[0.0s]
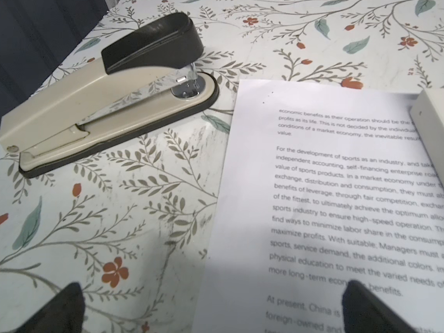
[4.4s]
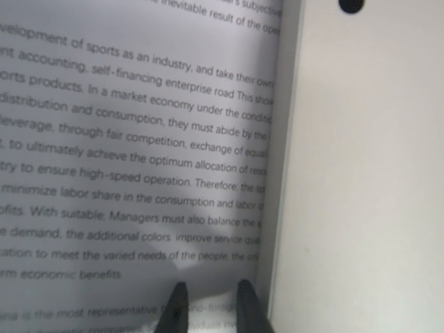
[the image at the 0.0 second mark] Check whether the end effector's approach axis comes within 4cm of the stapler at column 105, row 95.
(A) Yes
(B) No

(B)

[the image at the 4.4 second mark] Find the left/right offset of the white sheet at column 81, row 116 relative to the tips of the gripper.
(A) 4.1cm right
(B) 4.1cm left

(B)

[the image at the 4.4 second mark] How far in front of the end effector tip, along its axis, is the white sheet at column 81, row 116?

1.8cm

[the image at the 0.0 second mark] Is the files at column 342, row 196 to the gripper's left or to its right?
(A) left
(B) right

(B)

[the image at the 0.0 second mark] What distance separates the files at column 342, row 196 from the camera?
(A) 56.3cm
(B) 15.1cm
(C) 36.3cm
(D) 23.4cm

(B)

